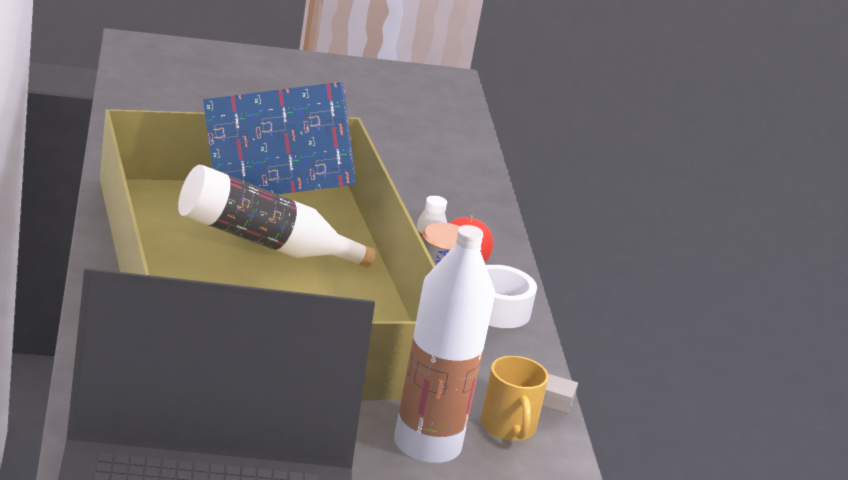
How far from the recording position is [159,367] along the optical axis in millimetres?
2086

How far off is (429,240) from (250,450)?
0.49 meters

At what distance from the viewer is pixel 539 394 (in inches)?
88.41

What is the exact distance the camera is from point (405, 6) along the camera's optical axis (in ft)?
13.72

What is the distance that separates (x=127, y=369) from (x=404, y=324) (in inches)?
14.57

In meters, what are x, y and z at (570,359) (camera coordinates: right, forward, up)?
(0.357, 4.251, -0.291)

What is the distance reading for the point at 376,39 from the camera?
13.837 ft

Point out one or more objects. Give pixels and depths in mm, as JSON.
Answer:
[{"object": "bottle", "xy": [264, 217], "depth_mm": 2460}]

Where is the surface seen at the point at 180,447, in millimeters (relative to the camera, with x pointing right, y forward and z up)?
(-295, 2110, -251)

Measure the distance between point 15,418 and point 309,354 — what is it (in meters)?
1.75

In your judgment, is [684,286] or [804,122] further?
[804,122]

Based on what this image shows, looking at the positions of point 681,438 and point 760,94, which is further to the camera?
point 760,94

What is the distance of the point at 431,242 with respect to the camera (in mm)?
2473

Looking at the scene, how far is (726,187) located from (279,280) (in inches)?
116.77

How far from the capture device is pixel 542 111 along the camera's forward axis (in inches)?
217.41

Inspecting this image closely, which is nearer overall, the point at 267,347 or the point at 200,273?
the point at 267,347

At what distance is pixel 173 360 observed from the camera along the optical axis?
208.6 centimetres

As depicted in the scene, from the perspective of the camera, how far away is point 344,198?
9.088 ft
